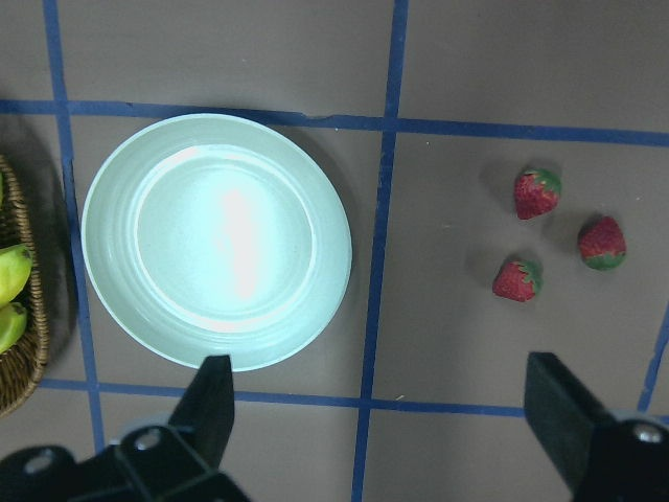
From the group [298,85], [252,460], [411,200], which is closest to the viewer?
[298,85]

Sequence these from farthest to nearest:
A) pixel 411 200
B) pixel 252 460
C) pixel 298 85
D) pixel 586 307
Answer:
pixel 252 460 > pixel 586 307 > pixel 411 200 > pixel 298 85

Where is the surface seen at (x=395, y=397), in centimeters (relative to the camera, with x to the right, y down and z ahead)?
(4.6, 12.9, 42.3)

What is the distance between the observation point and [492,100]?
1.127 ft

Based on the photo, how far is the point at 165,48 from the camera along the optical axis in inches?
13.24

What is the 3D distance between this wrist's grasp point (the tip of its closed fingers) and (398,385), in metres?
0.274

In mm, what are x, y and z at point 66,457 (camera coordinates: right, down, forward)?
(-54, 41, 95)

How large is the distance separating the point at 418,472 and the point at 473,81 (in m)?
0.340

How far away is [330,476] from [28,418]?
27.8 centimetres

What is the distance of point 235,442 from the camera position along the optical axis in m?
0.442

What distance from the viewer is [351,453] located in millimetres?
443

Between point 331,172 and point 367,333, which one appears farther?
point 367,333

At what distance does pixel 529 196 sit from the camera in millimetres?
340

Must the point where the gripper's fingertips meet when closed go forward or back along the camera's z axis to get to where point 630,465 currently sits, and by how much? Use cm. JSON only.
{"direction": "back", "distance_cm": 6.9}

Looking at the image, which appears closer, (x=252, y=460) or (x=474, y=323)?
(x=474, y=323)

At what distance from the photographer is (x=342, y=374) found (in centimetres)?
41.7

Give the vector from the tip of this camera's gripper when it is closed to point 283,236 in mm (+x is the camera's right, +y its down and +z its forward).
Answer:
(-56, -48, 210)

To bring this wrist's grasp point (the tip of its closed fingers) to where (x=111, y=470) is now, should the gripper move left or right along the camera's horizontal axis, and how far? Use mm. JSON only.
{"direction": "left", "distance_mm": 56}

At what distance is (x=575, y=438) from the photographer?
0.113m

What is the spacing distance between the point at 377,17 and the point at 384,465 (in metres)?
0.374

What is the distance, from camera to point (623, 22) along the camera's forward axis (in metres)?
0.326

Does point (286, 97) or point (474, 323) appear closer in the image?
point (286, 97)

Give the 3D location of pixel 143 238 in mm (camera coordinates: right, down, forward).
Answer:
(-151, -8, 370)

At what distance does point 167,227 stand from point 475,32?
0.850 ft

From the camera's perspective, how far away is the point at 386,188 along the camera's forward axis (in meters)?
0.364

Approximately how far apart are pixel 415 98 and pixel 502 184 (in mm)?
91

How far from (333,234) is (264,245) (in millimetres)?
55
